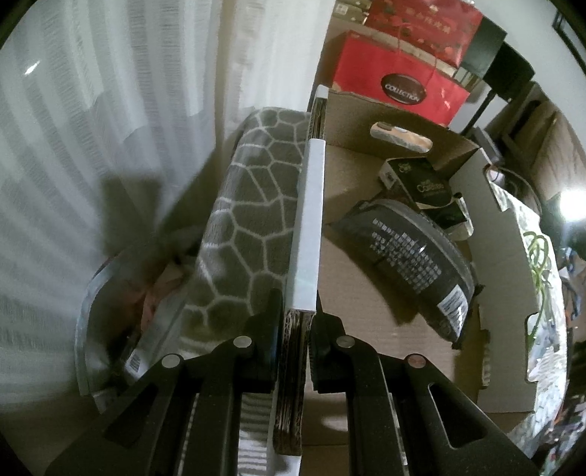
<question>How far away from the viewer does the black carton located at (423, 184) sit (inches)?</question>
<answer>Around 6.5 in.</answer>
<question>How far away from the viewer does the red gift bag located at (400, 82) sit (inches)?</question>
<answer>Around 15.8 in.</answer>
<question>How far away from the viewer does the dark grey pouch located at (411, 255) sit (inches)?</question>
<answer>Around 4.7 in.</answer>
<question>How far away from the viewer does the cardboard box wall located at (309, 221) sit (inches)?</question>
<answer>Around 3.8 in.</answer>
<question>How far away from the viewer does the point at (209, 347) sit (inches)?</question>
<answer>Around 4.7 in.</answer>
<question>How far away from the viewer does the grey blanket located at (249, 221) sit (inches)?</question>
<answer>Around 6.3 in.</answer>
